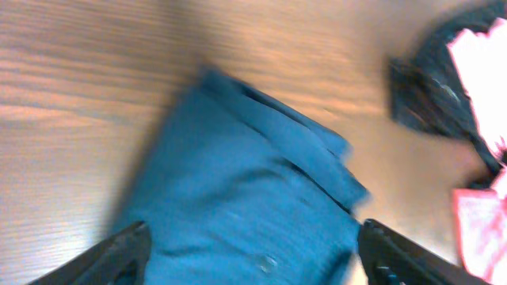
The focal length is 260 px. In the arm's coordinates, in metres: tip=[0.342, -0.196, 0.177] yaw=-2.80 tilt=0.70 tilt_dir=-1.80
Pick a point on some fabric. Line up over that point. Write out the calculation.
Fabric: at (247, 193)
Where the gripper would land: (179, 194)
Offset right in the picture ≈ 0.074 m
Offset up in the picture ≈ -0.001 m
Picture right, in the arm's axes = (cos(yaw), sin(yaw)) = (cos(-2.80), sin(-2.80)) = (-0.942, -0.335)
Picture up, in the arm's axes = (-sin(yaw), cos(yaw)) = (0.335, -0.942)
Move = offset right · picture right + offset up · picture up = 0.074 · (-0.942, -0.335) + (-0.001) · (0.335, -0.942) = (-0.070, -0.024) m
New position = tip + move = (0.342, -0.196) + (-0.070, -0.024) = (0.272, -0.220) m
Distance to move = √((-0.070)² + (-0.024)²) = 0.074 m
Lined up before the move (within 0.02 m)? 0.074 ≥ 0.02, so no
